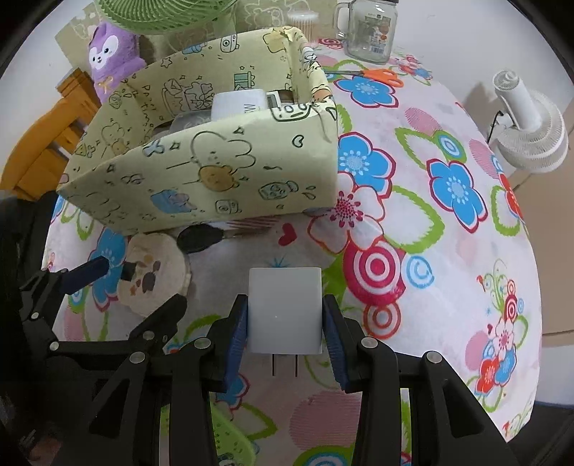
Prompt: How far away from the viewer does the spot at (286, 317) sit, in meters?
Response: Around 0.106 meters.

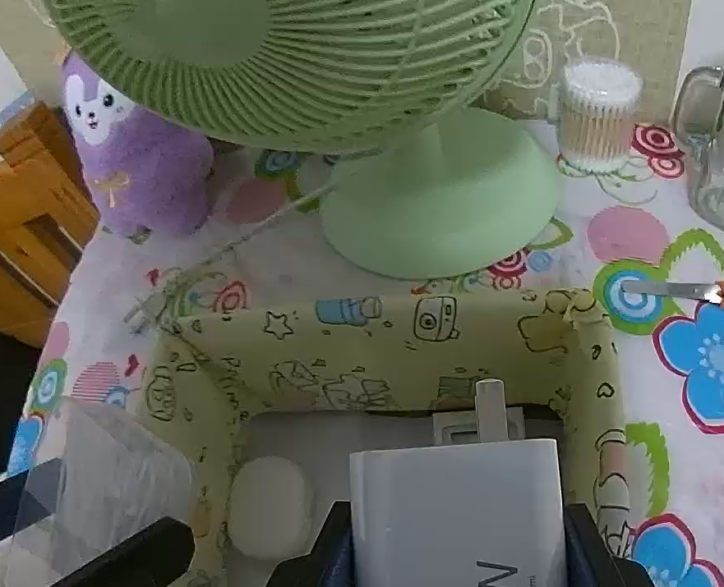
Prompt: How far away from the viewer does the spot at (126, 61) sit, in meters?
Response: Around 0.180 meters.

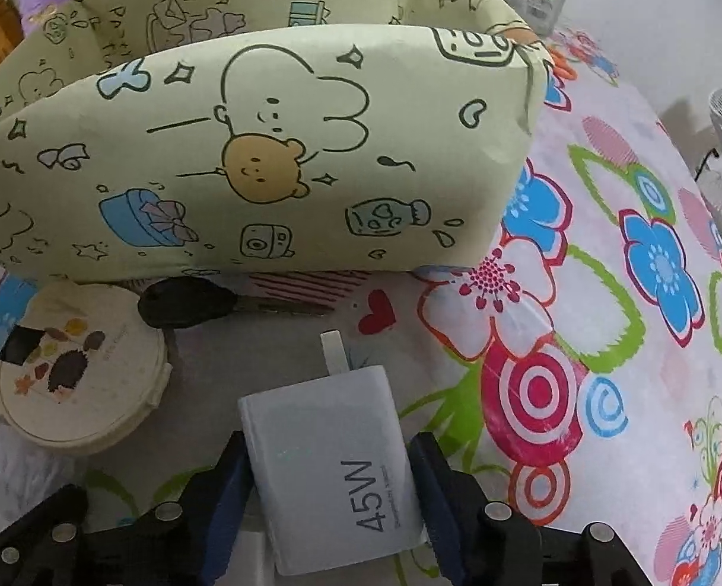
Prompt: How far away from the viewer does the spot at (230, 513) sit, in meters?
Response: Around 0.075 meters.

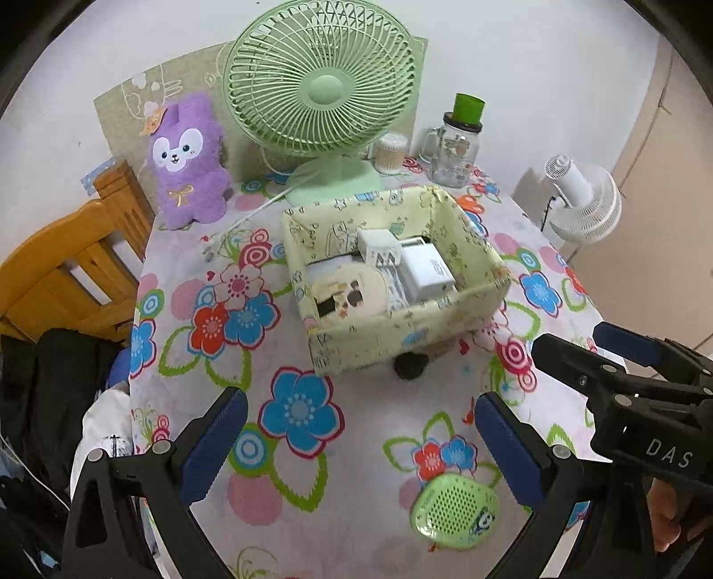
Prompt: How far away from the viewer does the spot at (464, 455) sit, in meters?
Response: Around 0.236 meters.

